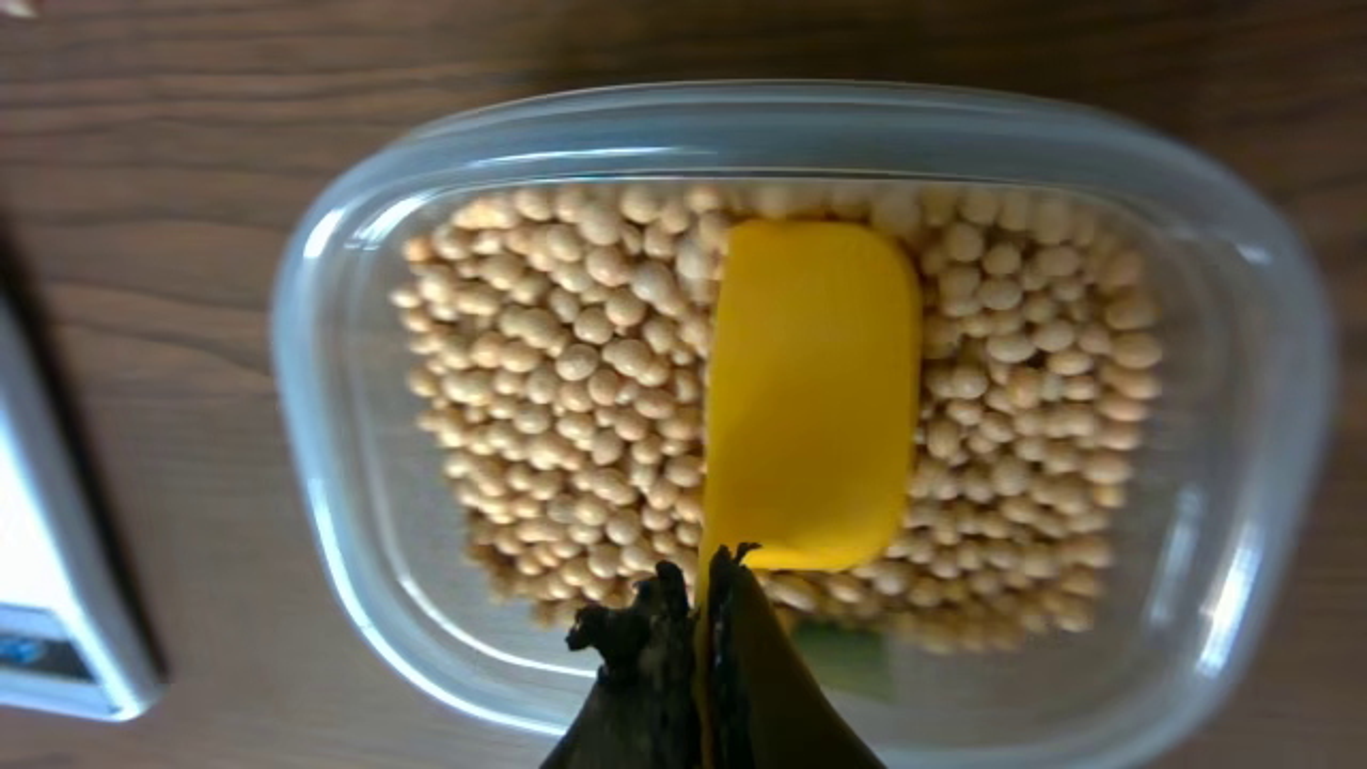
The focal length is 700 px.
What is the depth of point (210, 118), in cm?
18.3
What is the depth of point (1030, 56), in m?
0.145
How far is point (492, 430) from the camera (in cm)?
14.1
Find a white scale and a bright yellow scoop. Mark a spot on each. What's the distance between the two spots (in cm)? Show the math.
White scale: at (77, 671), depth ≈ 25.1 cm
Bright yellow scoop: at (819, 308), depth ≈ 11.0 cm
Difference in the image plane ≈ 26.8 cm
Depth difference = 25.1 - 11.0 = 14.1 cm
Distance = √(difference in the image plane² + depth difference²) = √(26.8² + 14.1²) = 30.3 cm
